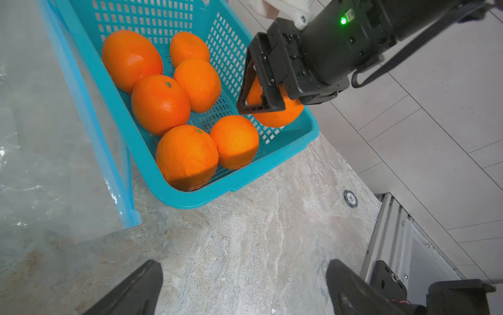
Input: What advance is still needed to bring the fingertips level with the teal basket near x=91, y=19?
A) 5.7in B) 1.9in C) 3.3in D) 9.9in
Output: D
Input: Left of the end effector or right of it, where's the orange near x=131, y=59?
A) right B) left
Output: B
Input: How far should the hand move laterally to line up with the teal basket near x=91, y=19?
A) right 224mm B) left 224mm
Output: B
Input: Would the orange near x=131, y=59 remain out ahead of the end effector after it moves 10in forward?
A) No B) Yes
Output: A
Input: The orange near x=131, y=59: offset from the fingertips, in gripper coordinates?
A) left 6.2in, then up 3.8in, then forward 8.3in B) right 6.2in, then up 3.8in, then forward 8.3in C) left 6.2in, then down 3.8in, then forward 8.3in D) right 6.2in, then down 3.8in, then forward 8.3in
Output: A
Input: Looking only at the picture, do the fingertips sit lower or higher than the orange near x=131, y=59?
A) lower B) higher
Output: A
